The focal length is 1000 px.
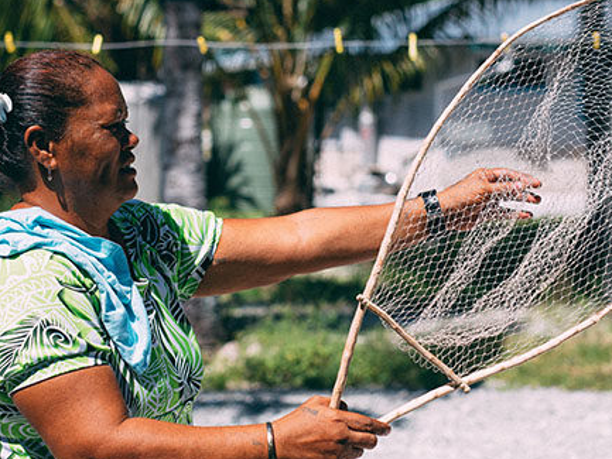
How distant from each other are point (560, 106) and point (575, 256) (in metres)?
0.42

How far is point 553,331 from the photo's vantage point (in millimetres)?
2555

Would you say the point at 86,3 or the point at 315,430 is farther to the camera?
the point at 86,3

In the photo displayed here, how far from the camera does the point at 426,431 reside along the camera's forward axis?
19.7 ft

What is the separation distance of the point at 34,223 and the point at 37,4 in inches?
319

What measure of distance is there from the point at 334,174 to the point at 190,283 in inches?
825

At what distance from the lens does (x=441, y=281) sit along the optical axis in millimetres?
2477

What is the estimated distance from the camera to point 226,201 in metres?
19.1

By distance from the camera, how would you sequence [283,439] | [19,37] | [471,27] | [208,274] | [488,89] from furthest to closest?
1. [471,27]
2. [19,37]
3. [488,89]
4. [208,274]
5. [283,439]

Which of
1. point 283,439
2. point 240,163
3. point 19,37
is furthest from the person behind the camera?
point 240,163

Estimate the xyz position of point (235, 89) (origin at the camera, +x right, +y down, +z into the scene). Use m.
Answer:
(-1.06, -2.09, 14.79)

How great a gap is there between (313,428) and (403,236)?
0.62 m

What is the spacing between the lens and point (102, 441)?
146 centimetres

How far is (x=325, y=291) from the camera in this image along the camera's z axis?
415 inches

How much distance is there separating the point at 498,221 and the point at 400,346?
371 millimetres

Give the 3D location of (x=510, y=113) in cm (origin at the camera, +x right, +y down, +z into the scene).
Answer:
(57, -33, 283)

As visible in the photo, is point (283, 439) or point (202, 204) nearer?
point (283, 439)

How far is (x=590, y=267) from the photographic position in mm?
2905

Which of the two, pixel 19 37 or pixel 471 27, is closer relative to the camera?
pixel 19 37

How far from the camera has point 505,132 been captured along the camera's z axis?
2874 mm

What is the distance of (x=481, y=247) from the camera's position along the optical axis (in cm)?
242

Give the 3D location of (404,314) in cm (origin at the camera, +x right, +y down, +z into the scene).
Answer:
(22, 19, 225)

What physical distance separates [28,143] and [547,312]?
179cm
